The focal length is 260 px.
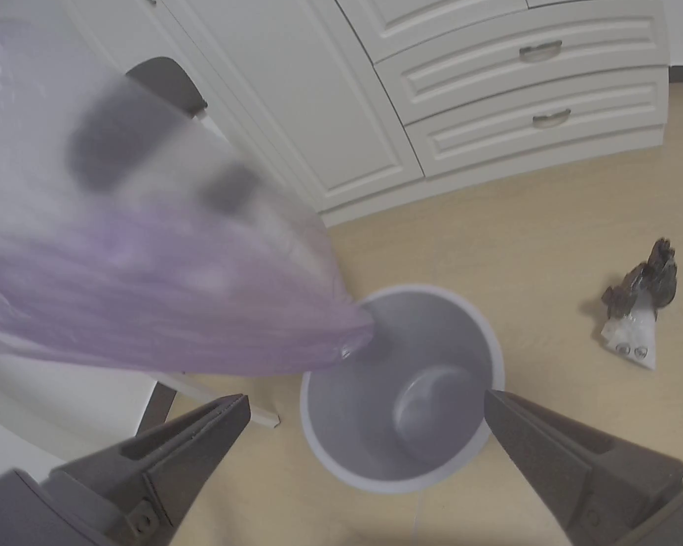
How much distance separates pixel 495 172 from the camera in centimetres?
66.8

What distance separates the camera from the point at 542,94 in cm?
43.9

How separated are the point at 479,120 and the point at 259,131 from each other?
65.6 centimetres

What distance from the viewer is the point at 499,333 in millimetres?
423

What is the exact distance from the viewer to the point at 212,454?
6.7 cm

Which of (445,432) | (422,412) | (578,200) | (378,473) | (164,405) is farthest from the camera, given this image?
(164,405)

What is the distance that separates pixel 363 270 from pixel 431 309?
454 millimetres

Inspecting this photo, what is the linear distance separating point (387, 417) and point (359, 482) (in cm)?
24.1

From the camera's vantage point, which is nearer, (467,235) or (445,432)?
(445,432)

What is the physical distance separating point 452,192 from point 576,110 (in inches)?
17.42

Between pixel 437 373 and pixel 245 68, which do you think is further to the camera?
pixel 245 68

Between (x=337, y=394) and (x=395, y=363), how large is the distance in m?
0.124

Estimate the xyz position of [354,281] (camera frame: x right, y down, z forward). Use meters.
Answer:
(0.037, 0.025, 0.749)

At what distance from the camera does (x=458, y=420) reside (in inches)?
14.63

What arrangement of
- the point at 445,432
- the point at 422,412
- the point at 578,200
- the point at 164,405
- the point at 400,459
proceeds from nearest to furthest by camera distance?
the point at 400,459 → the point at 445,432 → the point at 422,412 → the point at 578,200 → the point at 164,405

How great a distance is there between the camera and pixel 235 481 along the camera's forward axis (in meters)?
0.514

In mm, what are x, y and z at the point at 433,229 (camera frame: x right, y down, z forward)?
(265, -127, 704)

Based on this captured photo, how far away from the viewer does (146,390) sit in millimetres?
804

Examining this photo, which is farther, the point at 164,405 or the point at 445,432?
the point at 164,405

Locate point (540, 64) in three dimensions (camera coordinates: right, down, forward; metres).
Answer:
(0.456, -0.492, 0.385)

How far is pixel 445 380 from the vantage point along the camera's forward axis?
1.394ft

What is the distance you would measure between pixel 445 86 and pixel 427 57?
3.29 inches

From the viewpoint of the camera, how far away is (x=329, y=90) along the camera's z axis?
0.601 metres
